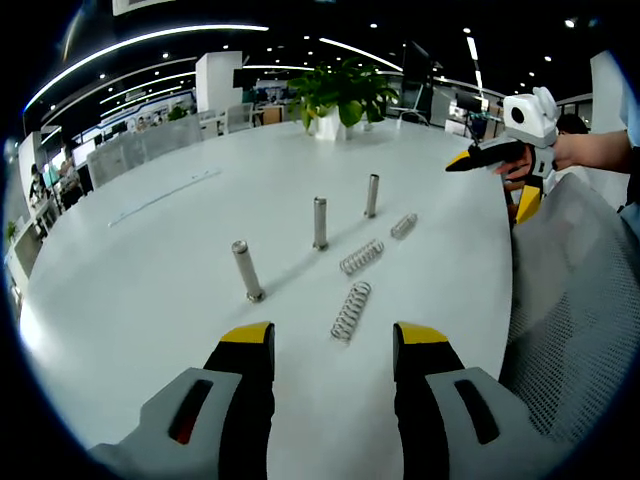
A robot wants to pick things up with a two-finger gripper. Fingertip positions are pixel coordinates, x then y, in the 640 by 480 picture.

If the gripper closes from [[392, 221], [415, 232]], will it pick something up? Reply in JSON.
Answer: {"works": true}

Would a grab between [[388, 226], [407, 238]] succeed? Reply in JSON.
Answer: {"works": true}

